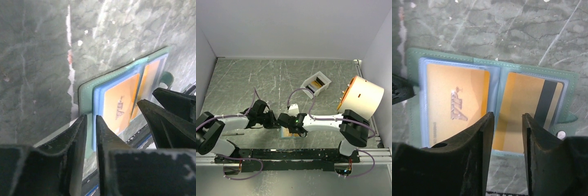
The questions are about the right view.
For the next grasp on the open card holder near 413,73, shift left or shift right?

left

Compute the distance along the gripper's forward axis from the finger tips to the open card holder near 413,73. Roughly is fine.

3cm

